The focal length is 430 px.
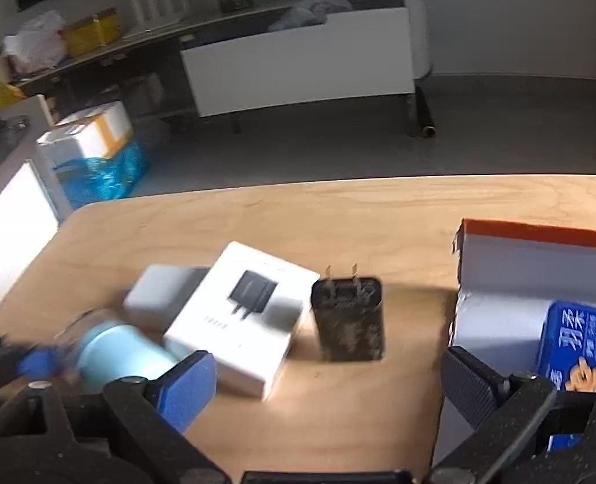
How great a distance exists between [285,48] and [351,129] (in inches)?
15.63

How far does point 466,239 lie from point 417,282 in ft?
0.161

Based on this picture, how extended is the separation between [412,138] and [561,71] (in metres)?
0.694

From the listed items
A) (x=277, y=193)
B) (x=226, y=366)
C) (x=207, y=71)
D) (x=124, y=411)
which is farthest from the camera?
(x=207, y=71)

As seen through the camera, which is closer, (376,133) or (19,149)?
(19,149)

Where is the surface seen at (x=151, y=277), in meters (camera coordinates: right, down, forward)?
(-0.097, 0.023, 0.273)

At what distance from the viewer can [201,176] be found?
1.274 m

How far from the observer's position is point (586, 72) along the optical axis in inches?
48.15

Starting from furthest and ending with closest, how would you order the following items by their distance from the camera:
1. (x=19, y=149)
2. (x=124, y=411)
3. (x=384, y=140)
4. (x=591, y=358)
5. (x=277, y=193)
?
(x=384, y=140) > (x=19, y=149) > (x=277, y=193) > (x=591, y=358) > (x=124, y=411)

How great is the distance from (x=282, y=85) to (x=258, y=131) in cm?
36.9

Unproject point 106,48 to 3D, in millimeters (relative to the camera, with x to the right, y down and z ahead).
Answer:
(-663, -658, 1260)

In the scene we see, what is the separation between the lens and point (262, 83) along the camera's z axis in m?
1.081

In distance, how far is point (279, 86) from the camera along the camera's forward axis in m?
1.080

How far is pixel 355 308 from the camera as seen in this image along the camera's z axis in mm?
197

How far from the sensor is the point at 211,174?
4.168ft

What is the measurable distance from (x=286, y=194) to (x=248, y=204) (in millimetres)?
34

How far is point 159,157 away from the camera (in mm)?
1458

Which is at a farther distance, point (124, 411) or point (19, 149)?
point (19, 149)

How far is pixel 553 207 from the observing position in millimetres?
290

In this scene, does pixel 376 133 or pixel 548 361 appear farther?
pixel 376 133

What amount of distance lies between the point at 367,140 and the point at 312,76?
0.287 metres

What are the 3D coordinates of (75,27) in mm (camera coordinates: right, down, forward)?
(-822, -780, 1275)

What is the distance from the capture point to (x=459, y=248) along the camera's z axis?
22.7 cm
